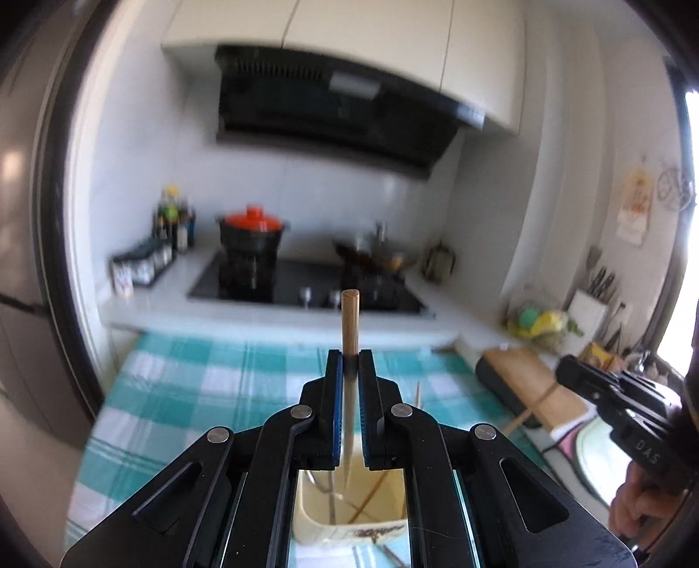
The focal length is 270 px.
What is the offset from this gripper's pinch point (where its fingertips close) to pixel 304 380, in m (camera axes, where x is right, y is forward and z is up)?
(-0.090, 0.416, -0.159)

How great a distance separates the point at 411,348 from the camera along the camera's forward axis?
73.6cm

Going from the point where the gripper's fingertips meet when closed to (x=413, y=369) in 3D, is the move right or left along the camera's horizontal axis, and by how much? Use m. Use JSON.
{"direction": "right", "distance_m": 0.171}

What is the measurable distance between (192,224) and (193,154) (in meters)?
0.296

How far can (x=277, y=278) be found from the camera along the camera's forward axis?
867 millimetres

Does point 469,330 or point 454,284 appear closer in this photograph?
point 469,330

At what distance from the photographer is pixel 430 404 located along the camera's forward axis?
54.8 centimetres

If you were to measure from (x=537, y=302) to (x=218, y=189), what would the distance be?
1.291 metres

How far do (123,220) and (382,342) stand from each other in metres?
0.831

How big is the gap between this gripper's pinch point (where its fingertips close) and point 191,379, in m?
0.476

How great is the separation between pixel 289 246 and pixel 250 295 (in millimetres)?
449

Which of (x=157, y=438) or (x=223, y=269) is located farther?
(x=223, y=269)

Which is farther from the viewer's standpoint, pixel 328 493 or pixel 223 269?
pixel 223 269

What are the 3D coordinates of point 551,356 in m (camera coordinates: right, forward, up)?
(0.718, 0.728, -0.234)

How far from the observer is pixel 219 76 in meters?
0.748

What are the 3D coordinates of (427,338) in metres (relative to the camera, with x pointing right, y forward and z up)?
(0.229, 0.743, -0.141)

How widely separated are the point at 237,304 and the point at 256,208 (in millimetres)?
317

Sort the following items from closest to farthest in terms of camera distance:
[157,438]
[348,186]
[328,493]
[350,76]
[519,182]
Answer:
[328,493] < [157,438] < [350,76] < [519,182] < [348,186]

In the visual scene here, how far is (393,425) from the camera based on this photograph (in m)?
0.077

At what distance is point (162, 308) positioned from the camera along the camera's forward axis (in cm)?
55.5

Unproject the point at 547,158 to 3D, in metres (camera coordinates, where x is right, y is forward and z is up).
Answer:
(0.726, 0.696, 0.475)

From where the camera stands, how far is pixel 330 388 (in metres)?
0.094

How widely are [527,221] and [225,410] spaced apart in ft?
3.399

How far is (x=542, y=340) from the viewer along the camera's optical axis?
76.6 cm

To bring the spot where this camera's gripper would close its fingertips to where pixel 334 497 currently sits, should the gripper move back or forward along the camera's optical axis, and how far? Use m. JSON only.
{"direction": "forward", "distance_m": 0.133}

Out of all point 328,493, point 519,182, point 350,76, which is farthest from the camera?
point 519,182

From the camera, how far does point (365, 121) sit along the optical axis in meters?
0.836
